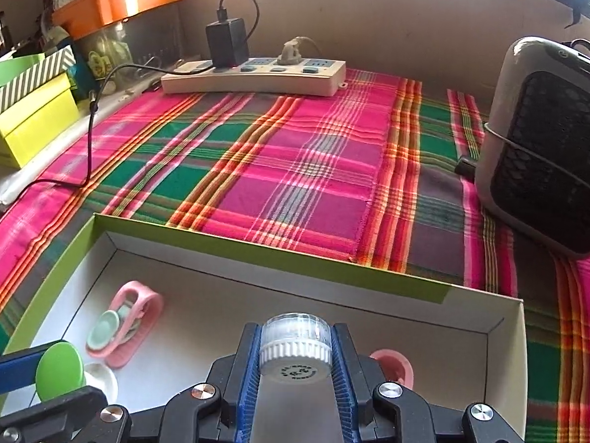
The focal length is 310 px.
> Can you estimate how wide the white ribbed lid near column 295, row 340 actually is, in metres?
About 0.025 metres, judging by the image.
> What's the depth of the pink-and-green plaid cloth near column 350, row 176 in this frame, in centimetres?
Somewhere near 21.7 centimetres.
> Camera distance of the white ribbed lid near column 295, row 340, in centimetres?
10.3 centimetres.
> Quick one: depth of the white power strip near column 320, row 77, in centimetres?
Depth: 29.5 centimetres.
